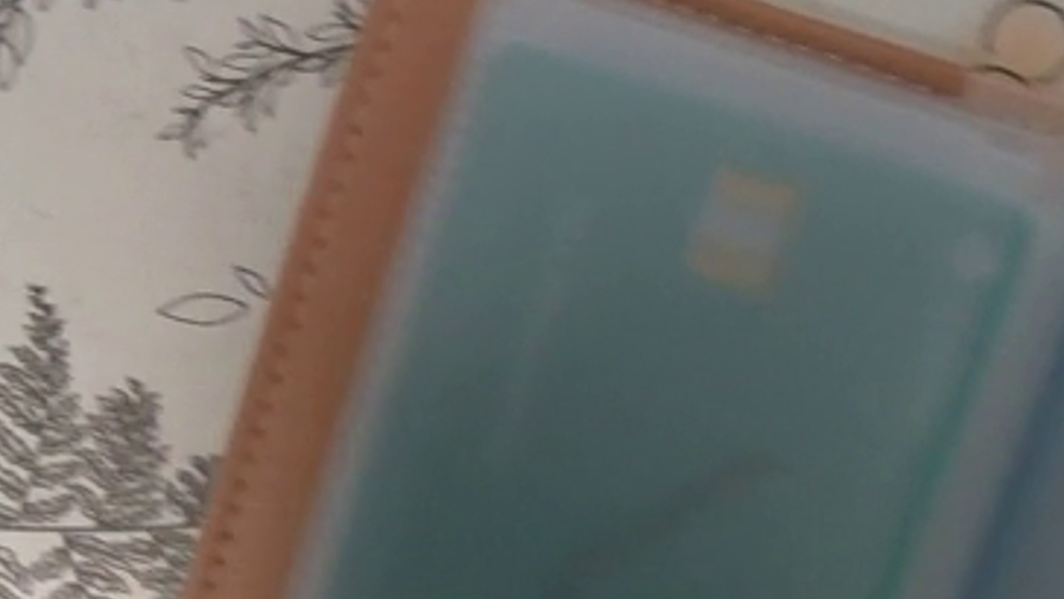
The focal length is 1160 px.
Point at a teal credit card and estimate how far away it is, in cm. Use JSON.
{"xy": [703, 290], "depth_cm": 11.4}
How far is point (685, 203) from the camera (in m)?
0.113
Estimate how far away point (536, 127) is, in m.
0.113
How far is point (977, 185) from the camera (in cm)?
11.2
